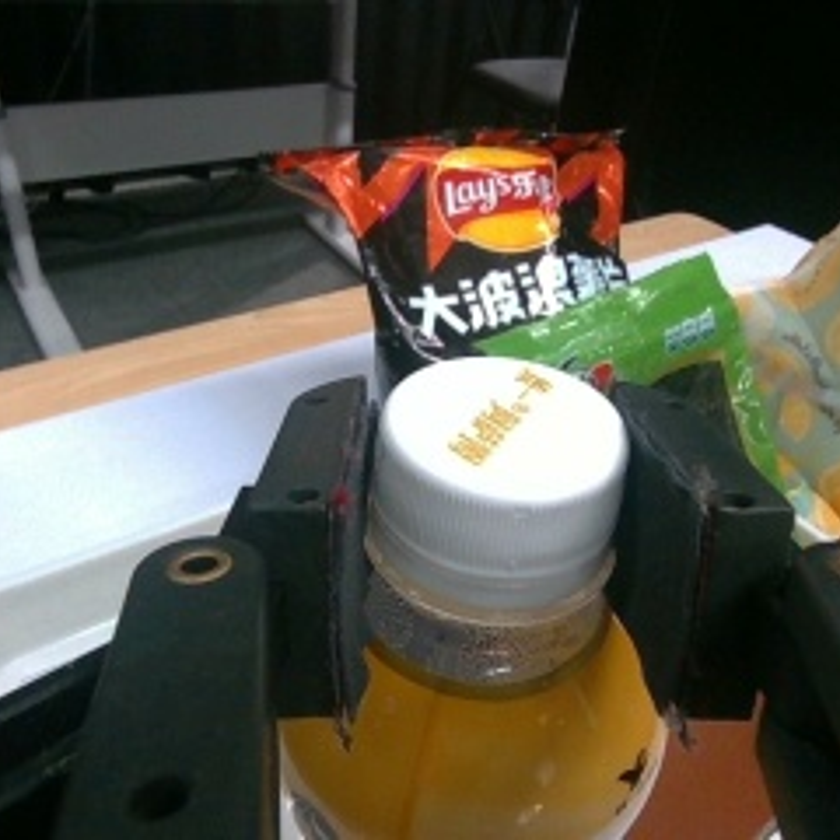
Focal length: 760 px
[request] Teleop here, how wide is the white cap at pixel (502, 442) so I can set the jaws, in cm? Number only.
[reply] 2.8
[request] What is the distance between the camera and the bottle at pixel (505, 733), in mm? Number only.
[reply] 94
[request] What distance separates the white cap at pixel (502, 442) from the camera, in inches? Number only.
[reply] 3.6
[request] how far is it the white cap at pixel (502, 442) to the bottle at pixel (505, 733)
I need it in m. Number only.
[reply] 0.037
